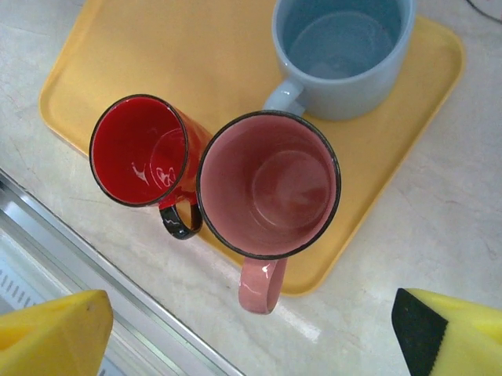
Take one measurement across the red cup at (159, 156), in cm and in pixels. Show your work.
Real size ≈ 8.3 cm
Opposite edges: (129, 206), (185, 115)
Size in the image = √((185 − 129)² + (206 − 115)²) = 107 px
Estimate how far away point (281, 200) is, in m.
0.287
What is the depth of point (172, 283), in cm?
32.5
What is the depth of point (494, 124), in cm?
25.1
